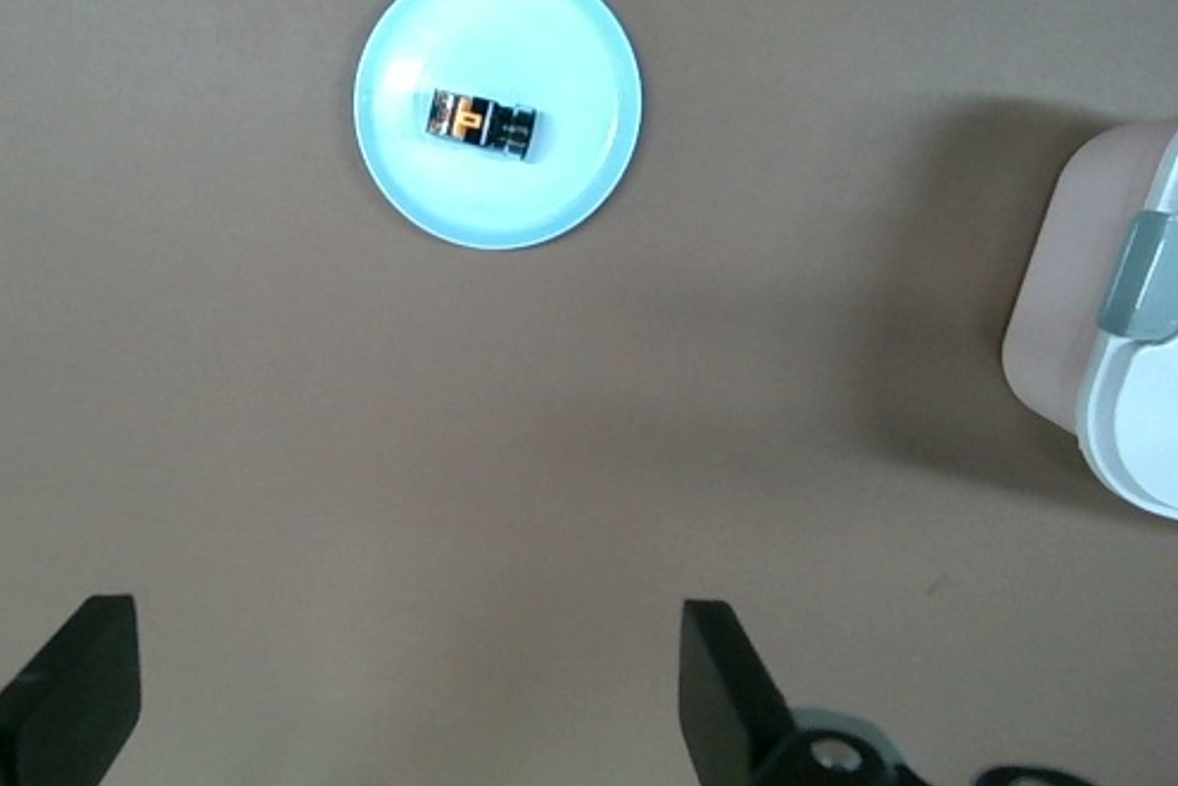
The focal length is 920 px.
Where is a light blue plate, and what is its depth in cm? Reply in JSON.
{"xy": [497, 210], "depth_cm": 61.8}
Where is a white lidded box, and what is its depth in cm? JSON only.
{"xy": [1150, 319], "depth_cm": 46.3}
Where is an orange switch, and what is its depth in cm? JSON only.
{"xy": [483, 122], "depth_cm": 58.3}
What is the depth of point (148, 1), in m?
0.61
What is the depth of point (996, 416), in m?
0.63
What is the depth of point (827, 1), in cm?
59.3
